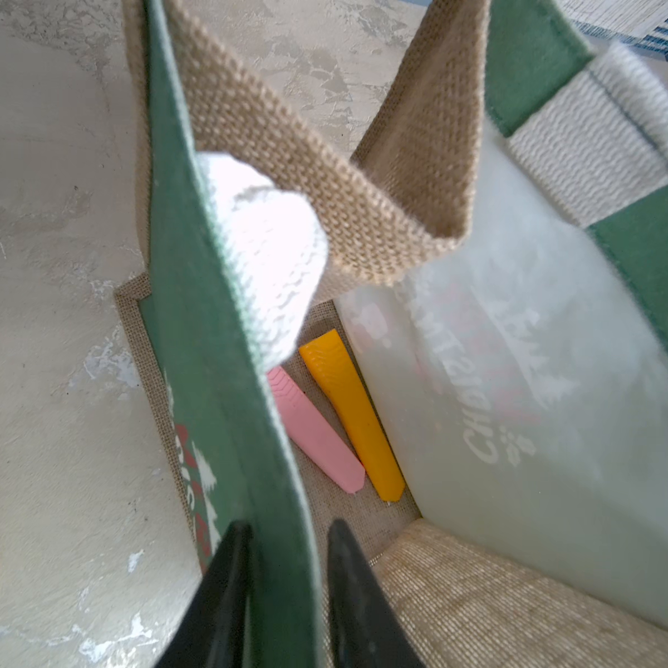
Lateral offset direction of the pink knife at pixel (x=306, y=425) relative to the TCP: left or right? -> Easy: right.
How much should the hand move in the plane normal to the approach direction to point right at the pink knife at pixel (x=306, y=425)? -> Move the gripper 0.5in to the right and 4.1in down.
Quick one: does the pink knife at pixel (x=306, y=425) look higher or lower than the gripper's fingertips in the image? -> In the image, the pink knife at pixel (x=306, y=425) appears higher than the gripper's fingertips.
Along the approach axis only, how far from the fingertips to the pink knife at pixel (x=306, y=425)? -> 6.3in in the pointing direction.
